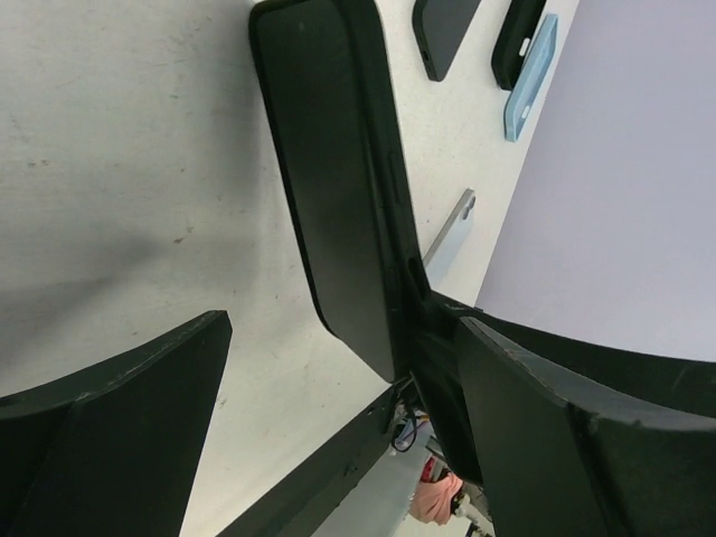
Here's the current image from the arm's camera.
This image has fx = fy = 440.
How far in the gripper's pointing direction does the phone near (441, 21) lie beyond the fingertips? Round it. Answer: 9 inches
Does reaching the phone near (441, 21) mean moving the hand left or right? Answer: Right
